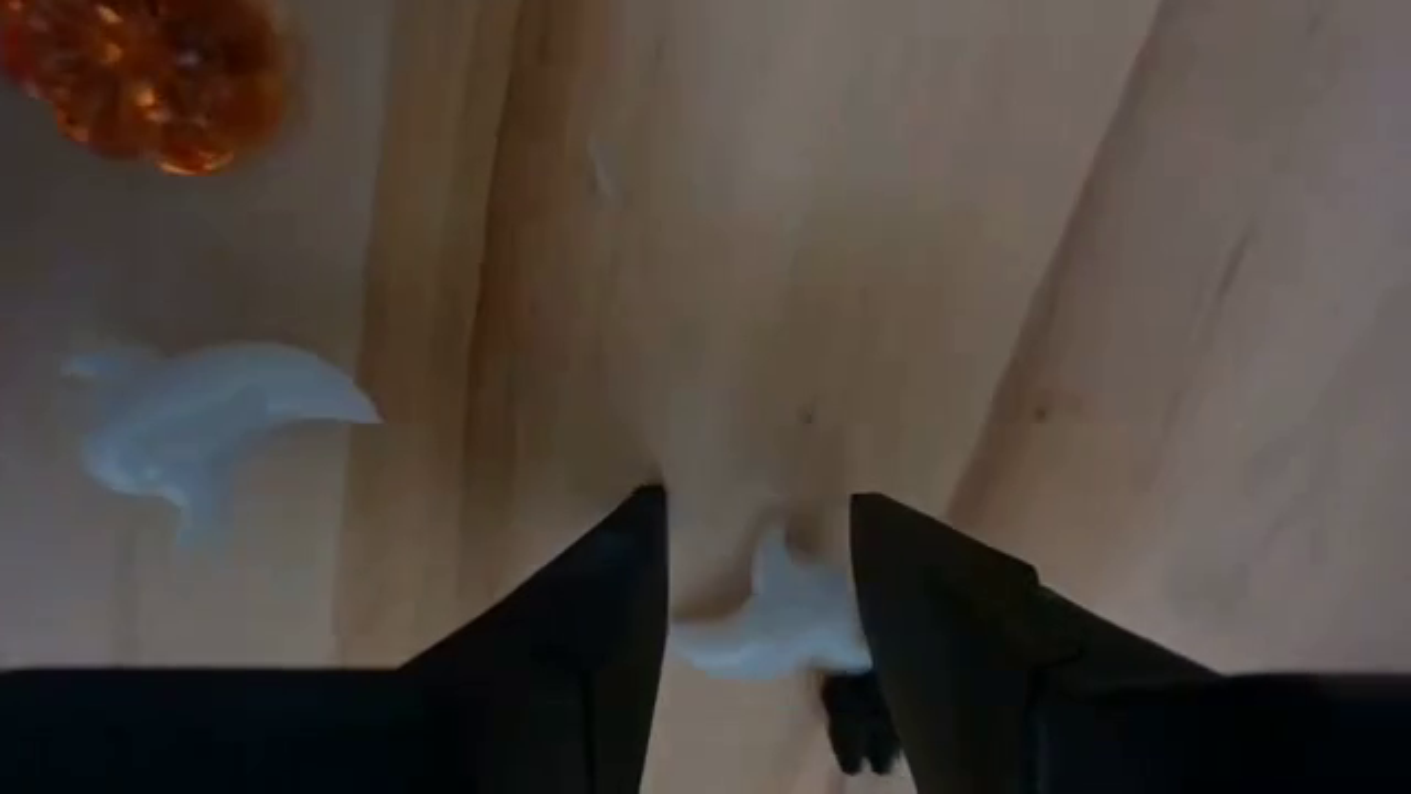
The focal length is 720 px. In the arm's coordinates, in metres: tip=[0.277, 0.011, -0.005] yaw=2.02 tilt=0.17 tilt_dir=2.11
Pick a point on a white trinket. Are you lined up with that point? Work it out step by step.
White trinket: at (759, 623)
Where the gripper would land: (770, 514)
Error right in the picture ~ -0.001 m
Error up in the picture ~ -0.021 m
Picture right, in the arm's axes = (cos(yaw), sin(yaw)) = (cos(2.02), sin(2.02)) = (-0.434, 0.901)
Picture up, in the arm's axes = (-sin(yaw), cos(yaw)) = (-0.901, -0.434)
Move = error right * picture right + error up * picture up = -0.001 * (-0.434, 0.901) + (-0.021) * (-0.901, -0.434) = (0.019, 0.008) m
Target = tip + move = (0.277, 0.011) + (0.019, 0.008) = (0.296, 0.019) m
Length of the move = sqrt(0.019**2 + 0.008**2) = 0.021 m
Lined up (within 0.02 m)? 0.021 >= 0.02, so no
